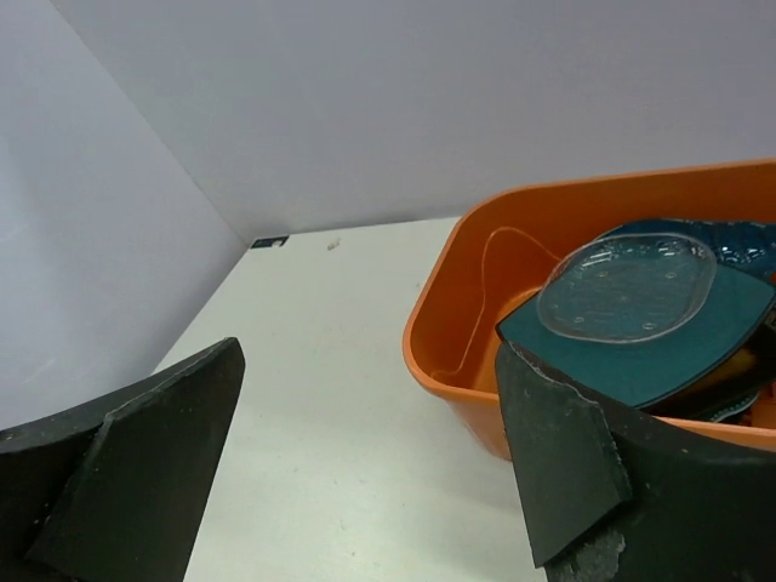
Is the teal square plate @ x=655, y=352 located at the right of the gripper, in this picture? Yes
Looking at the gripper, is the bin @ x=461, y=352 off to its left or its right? right
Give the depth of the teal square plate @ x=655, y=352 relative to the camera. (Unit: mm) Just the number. 361
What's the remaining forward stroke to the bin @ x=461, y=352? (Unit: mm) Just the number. 207
